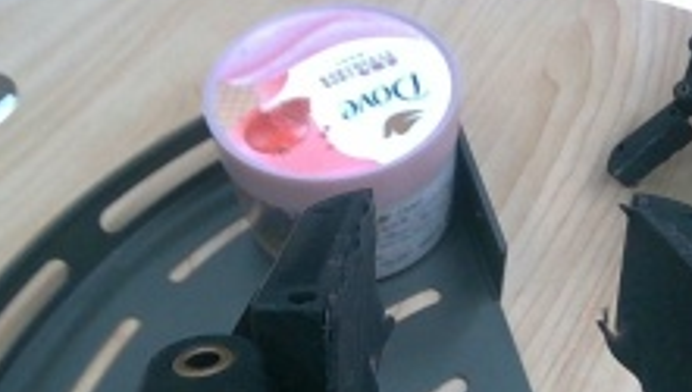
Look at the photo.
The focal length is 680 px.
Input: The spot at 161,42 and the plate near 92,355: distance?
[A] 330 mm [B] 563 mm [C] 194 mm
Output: C
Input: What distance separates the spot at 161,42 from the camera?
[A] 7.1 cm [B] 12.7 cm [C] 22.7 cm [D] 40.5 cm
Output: D
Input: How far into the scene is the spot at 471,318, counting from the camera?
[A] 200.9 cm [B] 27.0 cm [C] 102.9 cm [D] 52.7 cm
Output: B
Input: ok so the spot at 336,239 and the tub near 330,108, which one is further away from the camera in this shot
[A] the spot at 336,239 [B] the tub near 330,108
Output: B
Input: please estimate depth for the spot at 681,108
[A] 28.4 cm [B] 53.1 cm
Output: A
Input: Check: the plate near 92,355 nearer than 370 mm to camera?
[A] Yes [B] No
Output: A
